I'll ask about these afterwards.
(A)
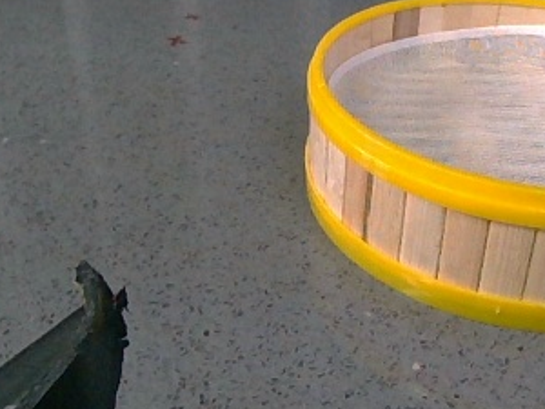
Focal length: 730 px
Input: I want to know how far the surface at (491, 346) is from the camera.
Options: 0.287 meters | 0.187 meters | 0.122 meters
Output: 0.287 meters
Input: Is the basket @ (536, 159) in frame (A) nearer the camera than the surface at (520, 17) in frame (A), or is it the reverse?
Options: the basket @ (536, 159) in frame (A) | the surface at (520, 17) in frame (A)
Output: the basket @ (536, 159) in frame (A)
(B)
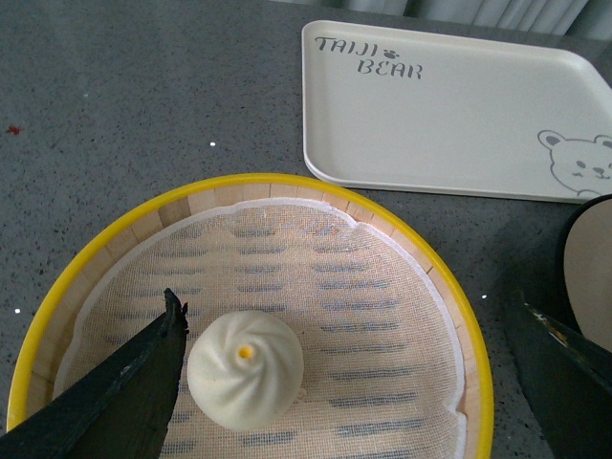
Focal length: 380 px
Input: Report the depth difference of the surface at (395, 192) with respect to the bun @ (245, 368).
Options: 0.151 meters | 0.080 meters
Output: 0.151 meters
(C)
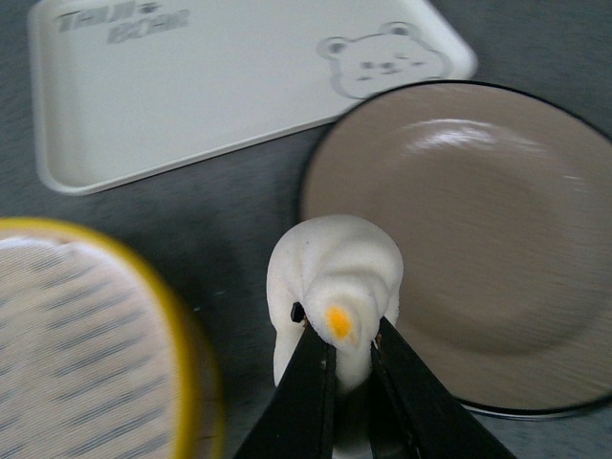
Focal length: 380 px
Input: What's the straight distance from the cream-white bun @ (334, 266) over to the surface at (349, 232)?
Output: 0.013 meters
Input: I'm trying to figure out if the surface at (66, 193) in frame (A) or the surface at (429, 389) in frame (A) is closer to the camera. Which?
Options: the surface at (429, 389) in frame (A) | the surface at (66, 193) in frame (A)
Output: the surface at (429, 389) in frame (A)
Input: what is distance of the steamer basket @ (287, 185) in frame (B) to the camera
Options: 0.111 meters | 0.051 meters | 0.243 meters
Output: 0.243 meters
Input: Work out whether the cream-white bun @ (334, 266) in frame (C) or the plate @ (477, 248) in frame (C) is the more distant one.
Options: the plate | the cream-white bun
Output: the plate
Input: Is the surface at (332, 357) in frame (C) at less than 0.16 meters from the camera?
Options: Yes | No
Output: Yes
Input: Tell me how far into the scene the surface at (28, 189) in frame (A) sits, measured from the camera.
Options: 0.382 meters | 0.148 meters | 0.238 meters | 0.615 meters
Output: 0.382 meters
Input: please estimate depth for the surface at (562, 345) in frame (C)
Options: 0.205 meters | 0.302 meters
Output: 0.205 meters
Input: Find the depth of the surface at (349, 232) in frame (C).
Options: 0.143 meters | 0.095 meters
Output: 0.095 meters
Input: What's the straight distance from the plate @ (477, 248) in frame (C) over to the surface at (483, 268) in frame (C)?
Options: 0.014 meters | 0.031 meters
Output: 0.014 meters
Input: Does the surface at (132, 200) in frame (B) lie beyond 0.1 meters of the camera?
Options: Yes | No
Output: Yes
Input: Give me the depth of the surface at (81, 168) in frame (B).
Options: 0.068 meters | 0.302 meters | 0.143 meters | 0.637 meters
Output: 0.302 meters
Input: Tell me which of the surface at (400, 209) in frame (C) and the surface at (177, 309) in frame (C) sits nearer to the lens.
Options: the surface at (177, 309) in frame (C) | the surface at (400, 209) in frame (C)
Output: the surface at (177, 309) in frame (C)
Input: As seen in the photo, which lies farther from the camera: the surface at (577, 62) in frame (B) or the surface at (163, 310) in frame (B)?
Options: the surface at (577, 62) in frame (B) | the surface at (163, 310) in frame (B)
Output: the surface at (577, 62) in frame (B)
